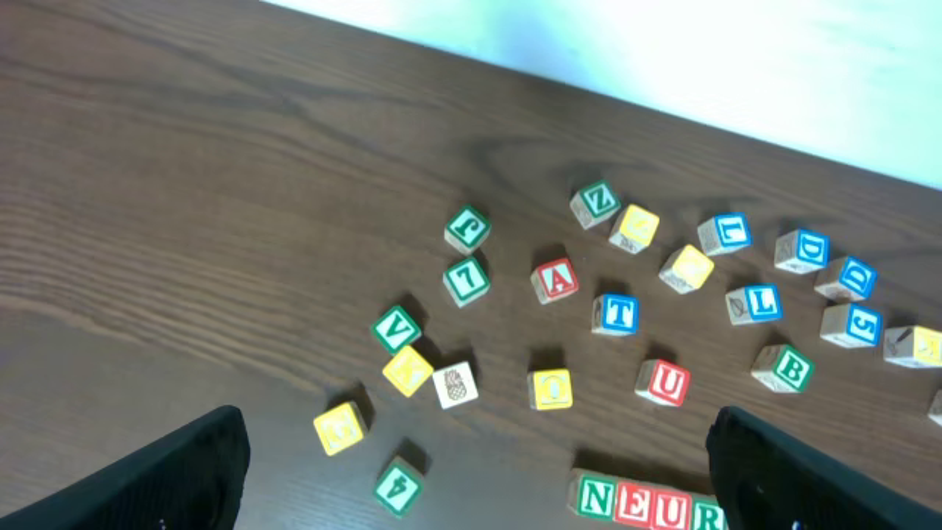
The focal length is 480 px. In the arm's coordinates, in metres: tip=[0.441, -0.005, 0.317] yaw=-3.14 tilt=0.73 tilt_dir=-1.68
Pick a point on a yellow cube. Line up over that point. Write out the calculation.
Yellow cube: pixel (406, 370)
Going straight down, the gripper lands at: (434, 406)
Offset right in the image ≈ -0.023 m
Offset up in the image ≈ 0.028 m
Image right, in the arm's axes = (cos(yaw), sin(yaw)) = (cos(-3.14), sin(-3.14)) = (-1.000, -0.002)
Image up, in the arm's axes = (-sin(yaw), cos(yaw)) = (0.002, -1.000)
Move = offset right · image right + offset up · image up = -0.023 · (-1.000, -0.002) + 0.028 · (0.002, -1.000) = (0.023, -0.028) m
Goal = tip + move = (0.441, -0.005) + (0.023, -0.028) = (0.464, -0.033) m
Distance to move = √(0.023² + (-0.028)²) = 0.036 m
Lined up before the move (within 0.02 m)? 0.036 ≥ 0.02, so no
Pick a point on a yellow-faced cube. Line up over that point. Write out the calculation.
Yellow-faced cube: pixel (339, 424)
Going straight down, the gripper lands at: (434, 406)
Offset right in the image ≈ -0.073 m
Offset up in the image ≈ -0.014 m
Image right, in the arm's axes = (cos(yaw), sin(yaw)) = (cos(-3.14), sin(-3.14)) = (-1.000, -0.002)
Image up, in the arm's axes = (-sin(yaw), cos(yaw)) = (0.002, -1.000)
Move = offset right · image right + offset up · image up = -0.073 · (-1.000, -0.002) + (-0.014) · (0.002, -1.000) = (0.073, 0.014) m
Goal = tip + move = (0.441, -0.005) + (0.073, 0.014) = (0.514, 0.009) m
Distance to move = √(0.073² + 0.014²) = 0.074 m
Lined up before the move (within 0.02 m)? 0.074 ≥ 0.02, so no
